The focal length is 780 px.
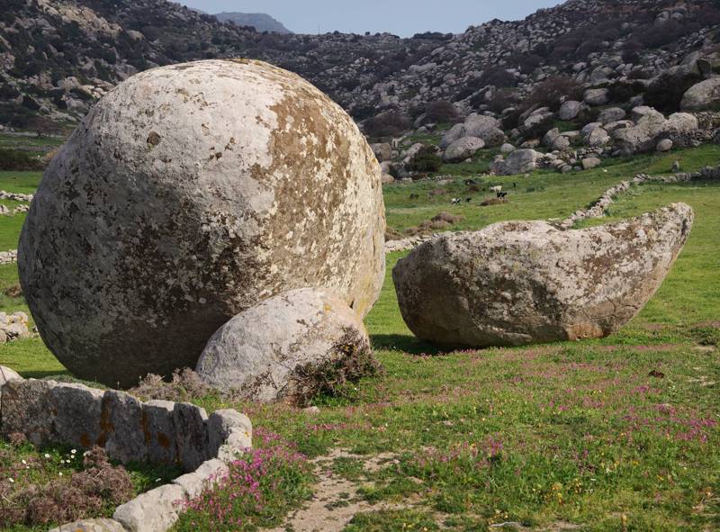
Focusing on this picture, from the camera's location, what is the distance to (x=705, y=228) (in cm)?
3038

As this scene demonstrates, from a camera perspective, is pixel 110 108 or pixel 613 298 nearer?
pixel 110 108

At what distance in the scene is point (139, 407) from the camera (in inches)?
367

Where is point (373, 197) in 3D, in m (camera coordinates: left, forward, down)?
(-0.24, 14.19, -1.25)

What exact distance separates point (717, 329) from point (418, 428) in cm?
888

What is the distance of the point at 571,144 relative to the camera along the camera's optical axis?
196 ft

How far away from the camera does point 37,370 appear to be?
1717cm

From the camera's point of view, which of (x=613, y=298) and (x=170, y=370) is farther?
(x=613, y=298)

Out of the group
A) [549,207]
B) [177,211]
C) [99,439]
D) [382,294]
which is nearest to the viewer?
[99,439]

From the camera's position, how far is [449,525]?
6.93 meters

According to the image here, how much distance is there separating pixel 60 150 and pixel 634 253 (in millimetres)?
11055

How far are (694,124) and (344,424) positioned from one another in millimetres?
49725

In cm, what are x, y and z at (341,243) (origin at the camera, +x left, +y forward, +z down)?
(32, 1329, -38)

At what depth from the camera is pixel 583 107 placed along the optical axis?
2741 inches

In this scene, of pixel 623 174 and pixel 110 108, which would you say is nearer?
pixel 110 108

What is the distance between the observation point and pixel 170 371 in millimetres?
12664

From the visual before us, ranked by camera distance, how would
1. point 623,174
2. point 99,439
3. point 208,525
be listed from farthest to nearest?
point 623,174
point 99,439
point 208,525

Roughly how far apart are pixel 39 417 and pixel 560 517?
704 cm

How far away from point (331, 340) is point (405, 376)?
1.95 metres

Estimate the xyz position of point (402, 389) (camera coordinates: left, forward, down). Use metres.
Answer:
(-0.68, 12.34, 1.96)

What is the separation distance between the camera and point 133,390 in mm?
11320

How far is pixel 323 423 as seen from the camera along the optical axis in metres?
10.1

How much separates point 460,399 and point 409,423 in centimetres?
147
